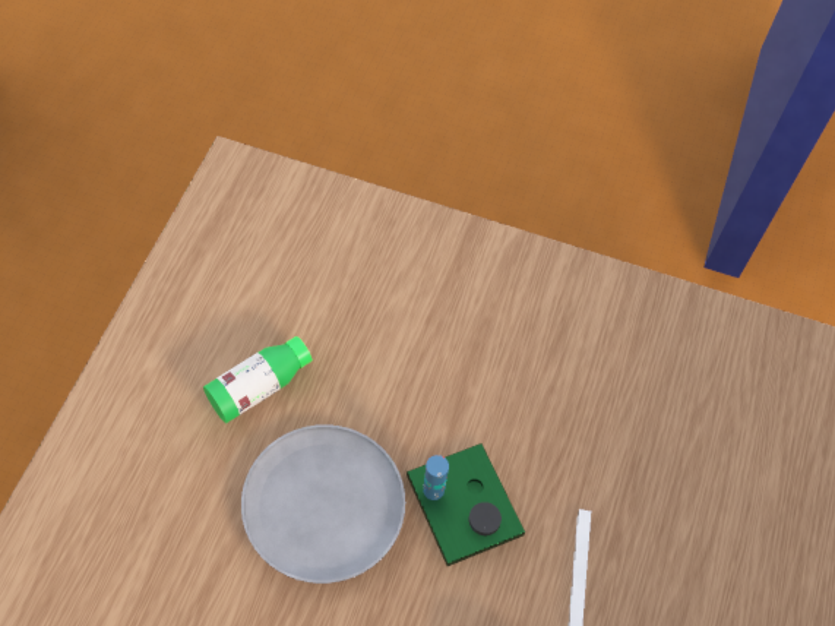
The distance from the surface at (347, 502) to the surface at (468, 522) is 11.6 centimeters.
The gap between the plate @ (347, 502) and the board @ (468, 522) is 0.8 centimeters.
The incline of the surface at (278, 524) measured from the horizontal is 0°.
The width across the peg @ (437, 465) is 2.0 centimeters.
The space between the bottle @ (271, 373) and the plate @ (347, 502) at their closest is 4.2 centimeters.
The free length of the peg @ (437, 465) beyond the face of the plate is 6.2 centimeters.
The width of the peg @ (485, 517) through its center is 3.0 centimeters.
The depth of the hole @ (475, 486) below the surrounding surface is 0.7 centimeters.
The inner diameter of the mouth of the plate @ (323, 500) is 14.9 centimeters.
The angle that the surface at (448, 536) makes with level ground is 0°.
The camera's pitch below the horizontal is 61°.
